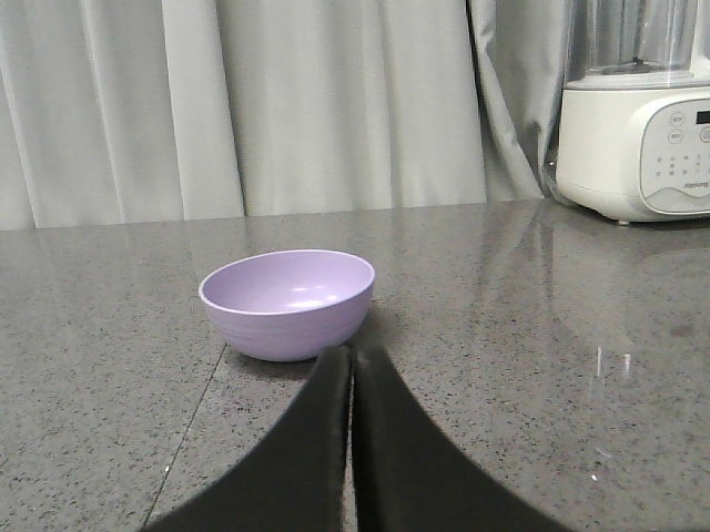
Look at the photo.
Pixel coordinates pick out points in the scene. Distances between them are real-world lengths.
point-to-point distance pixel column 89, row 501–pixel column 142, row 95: 66.6 centimetres
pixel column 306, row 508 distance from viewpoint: 6.2 centimetres
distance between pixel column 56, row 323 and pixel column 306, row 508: 53.3 centimetres
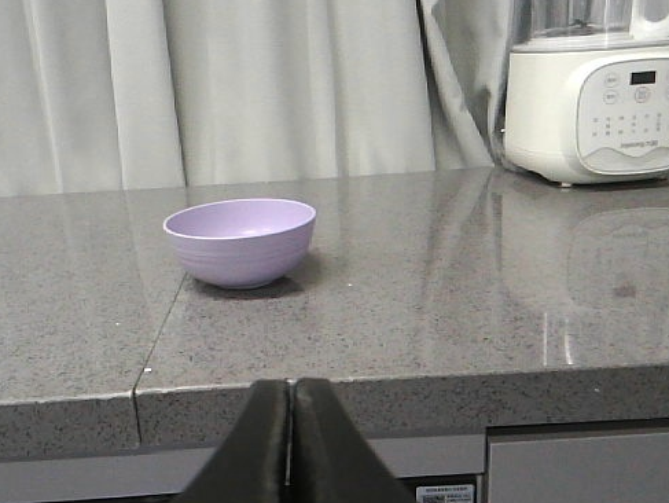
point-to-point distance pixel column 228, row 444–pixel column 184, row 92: 97.9 centimetres
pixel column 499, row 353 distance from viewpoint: 45.8 centimetres
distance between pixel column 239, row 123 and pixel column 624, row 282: 63.2 centimetres
